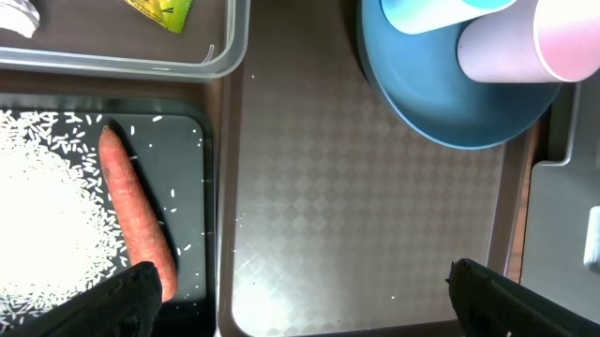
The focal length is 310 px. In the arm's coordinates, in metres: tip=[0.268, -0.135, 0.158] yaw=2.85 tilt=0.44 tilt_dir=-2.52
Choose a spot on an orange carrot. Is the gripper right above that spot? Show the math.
Orange carrot: at (142, 233)
Going straight down, the gripper lands at: (246, 186)
Offset right in the picture ≈ -0.075 m
Offset up in the picture ≈ -0.028 m
Picture right, in the arm's axes = (cos(yaw), sin(yaw)) = (cos(2.85), sin(2.85)) = (-0.958, 0.287)
Picture up, in the arm's axes = (-sin(yaw), cos(yaw)) = (-0.287, -0.958)
Move = offset right * picture right + offset up * picture up = -0.075 * (-0.958, 0.287) + (-0.028) * (-0.287, -0.958) = (0.080, 0.005) m
Goal = tip + move = (0.268, -0.135) + (0.080, 0.005) = (0.348, -0.130) m
Distance to move = sqrt(0.080^2 + 0.005^2) = 0.080 m
Lined up (within 0.02 m)? 0.080 >= 0.02, so no
